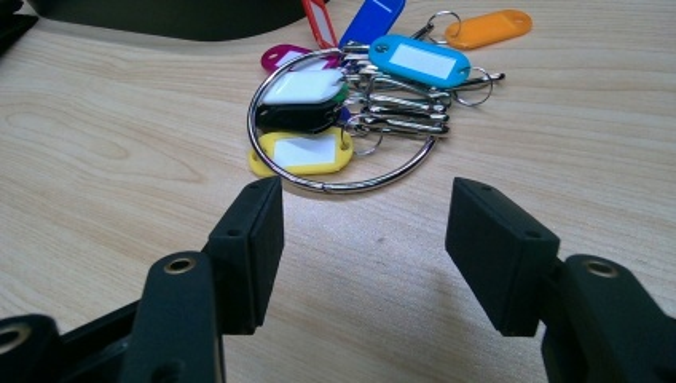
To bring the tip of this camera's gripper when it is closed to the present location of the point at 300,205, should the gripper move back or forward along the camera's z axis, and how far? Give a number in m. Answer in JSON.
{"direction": "forward", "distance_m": 0.030}

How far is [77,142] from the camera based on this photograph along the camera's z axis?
18.5 centimetres

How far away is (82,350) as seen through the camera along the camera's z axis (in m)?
0.061

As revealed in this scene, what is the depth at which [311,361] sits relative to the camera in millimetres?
109

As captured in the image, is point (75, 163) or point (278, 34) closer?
point (75, 163)

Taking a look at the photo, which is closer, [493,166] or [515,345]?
[515,345]

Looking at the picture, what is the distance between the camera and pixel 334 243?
131 mm

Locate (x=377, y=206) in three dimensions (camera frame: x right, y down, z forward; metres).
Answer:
(0.016, 0.006, 0.137)

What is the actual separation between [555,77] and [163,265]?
0.182 m

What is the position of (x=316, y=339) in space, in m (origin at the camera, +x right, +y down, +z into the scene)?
(-0.007, 0.048, 0.113)

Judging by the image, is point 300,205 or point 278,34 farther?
point 278,34

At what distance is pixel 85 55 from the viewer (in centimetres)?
23.7

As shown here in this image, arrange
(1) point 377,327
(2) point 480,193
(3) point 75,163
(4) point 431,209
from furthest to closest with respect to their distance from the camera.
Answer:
(3) point 75,163 → (4) point 431,209 → (1) point 377,327 → (2) point 480,193

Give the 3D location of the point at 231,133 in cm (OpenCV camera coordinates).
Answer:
(-5.2, -2.9, 17.2)

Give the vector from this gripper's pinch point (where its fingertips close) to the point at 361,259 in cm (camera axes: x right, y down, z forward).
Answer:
(0.0, 1.8, 1.3)

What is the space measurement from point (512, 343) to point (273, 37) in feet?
0.666

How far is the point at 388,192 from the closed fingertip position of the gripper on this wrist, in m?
0.031

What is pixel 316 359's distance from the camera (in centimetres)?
10.9

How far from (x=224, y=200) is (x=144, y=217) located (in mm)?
36

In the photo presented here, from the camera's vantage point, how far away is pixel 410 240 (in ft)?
0.418

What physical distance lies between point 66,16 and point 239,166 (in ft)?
0.755

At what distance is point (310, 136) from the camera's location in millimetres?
153

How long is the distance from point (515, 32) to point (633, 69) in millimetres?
56

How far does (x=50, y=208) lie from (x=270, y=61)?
129 millimetres

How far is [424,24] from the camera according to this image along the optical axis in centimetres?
20.2

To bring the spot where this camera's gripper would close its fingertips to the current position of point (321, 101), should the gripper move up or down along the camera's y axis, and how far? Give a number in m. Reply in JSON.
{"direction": "up", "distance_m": 0.046}

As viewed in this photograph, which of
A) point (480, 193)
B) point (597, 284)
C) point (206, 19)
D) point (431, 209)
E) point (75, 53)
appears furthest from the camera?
point (75, 53)
